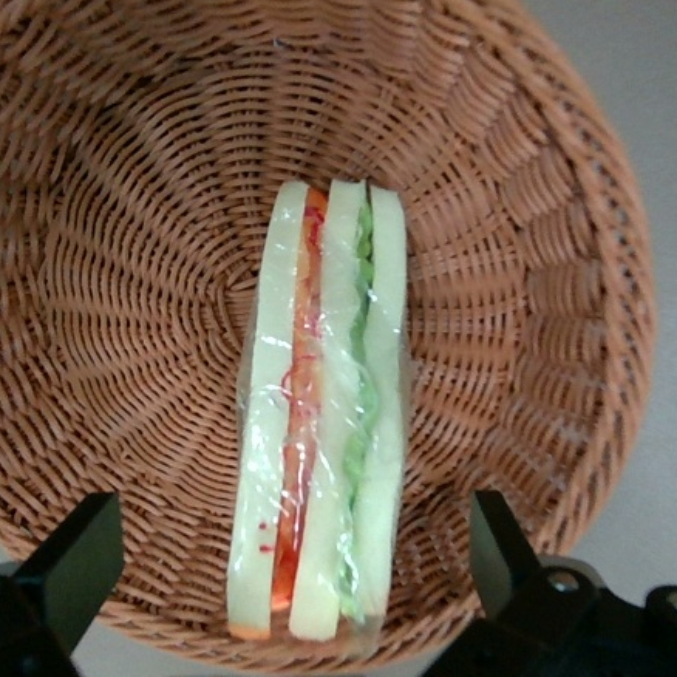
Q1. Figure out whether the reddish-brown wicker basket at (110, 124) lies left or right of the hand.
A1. left

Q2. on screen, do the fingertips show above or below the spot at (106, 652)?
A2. above

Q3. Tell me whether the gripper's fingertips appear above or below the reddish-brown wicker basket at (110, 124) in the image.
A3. below

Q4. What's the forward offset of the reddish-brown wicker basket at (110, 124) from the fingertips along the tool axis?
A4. approx. 4.4 inches

